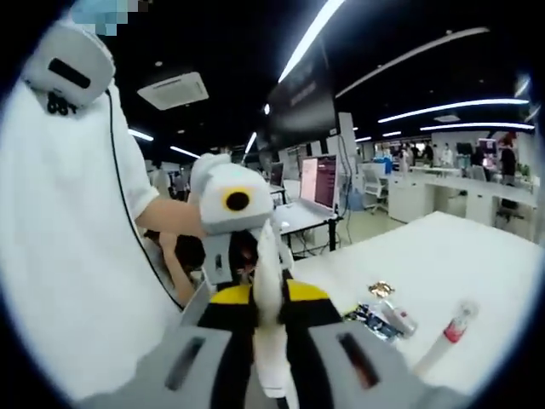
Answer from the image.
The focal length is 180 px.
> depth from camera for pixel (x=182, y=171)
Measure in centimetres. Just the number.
508.5
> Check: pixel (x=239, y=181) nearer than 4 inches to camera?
No
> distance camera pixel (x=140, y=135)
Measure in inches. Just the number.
133.3
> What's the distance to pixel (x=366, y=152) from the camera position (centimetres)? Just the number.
489.1
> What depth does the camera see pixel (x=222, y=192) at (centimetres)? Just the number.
15.8
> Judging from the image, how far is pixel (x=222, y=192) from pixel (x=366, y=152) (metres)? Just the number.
5.853
